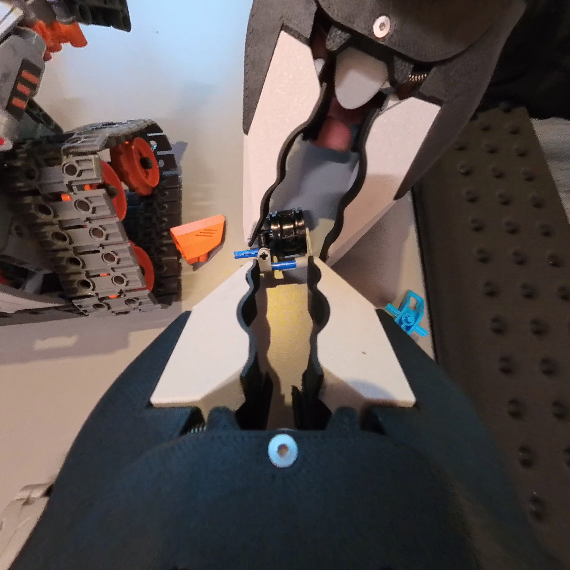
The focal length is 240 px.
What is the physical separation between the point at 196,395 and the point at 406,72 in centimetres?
14.1

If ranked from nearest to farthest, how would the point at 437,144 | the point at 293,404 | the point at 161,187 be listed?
the point at 437,144
the point at 293,404
the point at 161,187

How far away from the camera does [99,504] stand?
0.04m

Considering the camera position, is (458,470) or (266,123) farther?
(266,123)

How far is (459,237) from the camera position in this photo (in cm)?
15.5

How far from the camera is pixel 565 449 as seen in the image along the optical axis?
121mm

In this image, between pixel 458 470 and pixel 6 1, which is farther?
pixel 6 1

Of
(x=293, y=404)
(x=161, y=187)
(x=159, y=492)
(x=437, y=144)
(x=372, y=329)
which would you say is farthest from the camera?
(x=161, y=187)

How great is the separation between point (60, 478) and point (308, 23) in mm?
160

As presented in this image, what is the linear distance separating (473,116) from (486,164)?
4.5 centimetres

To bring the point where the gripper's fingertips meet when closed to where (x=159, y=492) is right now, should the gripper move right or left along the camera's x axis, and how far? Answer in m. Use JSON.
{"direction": "left", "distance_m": 0.023}

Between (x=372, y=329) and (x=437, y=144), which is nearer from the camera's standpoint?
(x=372, y=329)

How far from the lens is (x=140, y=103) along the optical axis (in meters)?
0.21

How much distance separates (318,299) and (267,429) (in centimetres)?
9.1

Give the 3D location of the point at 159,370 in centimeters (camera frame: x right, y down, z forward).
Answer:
(-3.7, 2.5, 7.0)

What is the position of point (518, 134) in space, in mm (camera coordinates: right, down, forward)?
(177, -114, 181)

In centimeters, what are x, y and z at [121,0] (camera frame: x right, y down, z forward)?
(-8.7, -15.2, 12.7)

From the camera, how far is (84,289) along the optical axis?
119 mm

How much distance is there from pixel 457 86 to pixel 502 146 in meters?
0.12

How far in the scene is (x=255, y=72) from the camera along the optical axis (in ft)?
0.34

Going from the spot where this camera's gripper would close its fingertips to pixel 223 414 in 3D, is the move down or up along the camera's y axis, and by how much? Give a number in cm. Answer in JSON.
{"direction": "down", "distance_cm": 4.7}

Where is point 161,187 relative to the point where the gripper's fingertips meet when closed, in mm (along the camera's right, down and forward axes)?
(-94, -59, 31)

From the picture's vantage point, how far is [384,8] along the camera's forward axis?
0.284 ft

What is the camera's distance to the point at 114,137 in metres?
0.13

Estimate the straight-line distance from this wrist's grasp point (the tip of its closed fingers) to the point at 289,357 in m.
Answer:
0.06

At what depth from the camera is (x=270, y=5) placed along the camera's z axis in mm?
94
